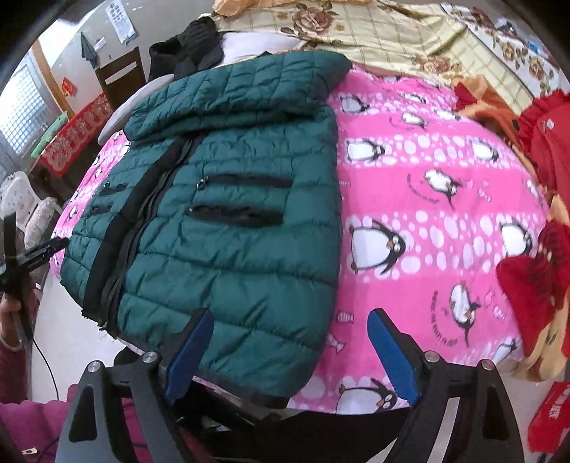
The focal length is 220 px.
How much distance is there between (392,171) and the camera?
8.93 inches

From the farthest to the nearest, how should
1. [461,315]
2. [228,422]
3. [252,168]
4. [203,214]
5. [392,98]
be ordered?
[228,422] > [392,98] > [252,168] > [203,214] > [461,315]

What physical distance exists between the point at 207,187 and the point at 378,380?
0.840ft

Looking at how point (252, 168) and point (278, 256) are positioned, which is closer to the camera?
point (278, 256)

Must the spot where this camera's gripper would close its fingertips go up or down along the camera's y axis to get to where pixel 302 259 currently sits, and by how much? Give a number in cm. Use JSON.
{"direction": "up", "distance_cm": 3.2}

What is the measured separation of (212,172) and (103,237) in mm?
167

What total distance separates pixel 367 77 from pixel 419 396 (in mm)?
493

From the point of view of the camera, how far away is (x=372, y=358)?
0.150 meters

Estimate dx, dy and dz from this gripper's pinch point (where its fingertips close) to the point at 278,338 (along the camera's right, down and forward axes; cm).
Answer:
(-0.7, 1.8, 0.4)

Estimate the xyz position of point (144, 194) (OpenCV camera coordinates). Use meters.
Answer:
(-0.199, -0.081, 0.252)

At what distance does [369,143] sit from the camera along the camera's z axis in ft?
0.851

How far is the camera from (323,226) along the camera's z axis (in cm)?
17.4

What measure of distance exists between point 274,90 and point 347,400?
383 mm

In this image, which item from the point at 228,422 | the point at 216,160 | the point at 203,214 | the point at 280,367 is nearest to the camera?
the point at 280,367

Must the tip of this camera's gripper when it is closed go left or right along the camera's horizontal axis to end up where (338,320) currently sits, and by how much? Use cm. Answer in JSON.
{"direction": "right", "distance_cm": 4.0}

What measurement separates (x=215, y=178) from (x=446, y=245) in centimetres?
25.8

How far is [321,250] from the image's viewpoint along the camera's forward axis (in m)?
0.162

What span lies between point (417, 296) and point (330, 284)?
3.20 inches

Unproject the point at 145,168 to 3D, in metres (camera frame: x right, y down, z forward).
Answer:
(-0.228, -0.135, 0.281)

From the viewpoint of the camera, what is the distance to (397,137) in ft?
0.823

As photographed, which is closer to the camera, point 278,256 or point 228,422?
point 278,256

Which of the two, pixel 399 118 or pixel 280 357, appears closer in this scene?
pixel 280 357

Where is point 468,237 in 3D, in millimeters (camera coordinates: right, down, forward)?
(189, -16, 171)

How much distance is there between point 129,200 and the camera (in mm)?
241

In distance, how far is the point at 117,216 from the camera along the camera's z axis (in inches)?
8.79

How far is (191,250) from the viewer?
183 millimetres

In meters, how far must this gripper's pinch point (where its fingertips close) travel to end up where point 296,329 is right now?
0.014
